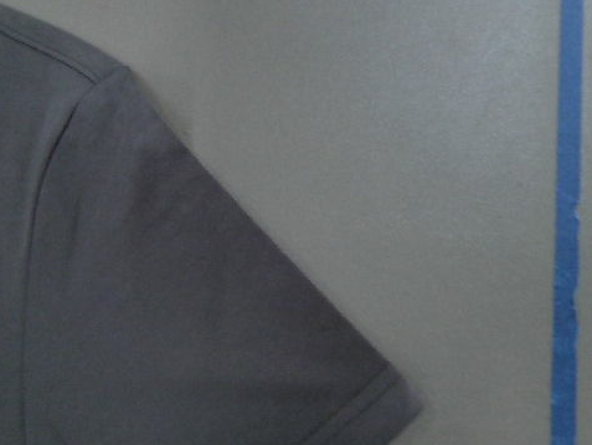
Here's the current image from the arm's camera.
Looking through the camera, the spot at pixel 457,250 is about 24.9cm away.
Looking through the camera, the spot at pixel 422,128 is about 26.2cm away.
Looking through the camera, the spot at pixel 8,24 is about 30.5cm away.
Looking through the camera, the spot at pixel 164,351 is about 25.9cm away.
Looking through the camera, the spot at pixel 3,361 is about 26.8cm away.
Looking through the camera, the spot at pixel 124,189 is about 27.7cm away.
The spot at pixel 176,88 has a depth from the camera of 28.4cm.
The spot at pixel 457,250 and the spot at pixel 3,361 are 21.4cm apart.
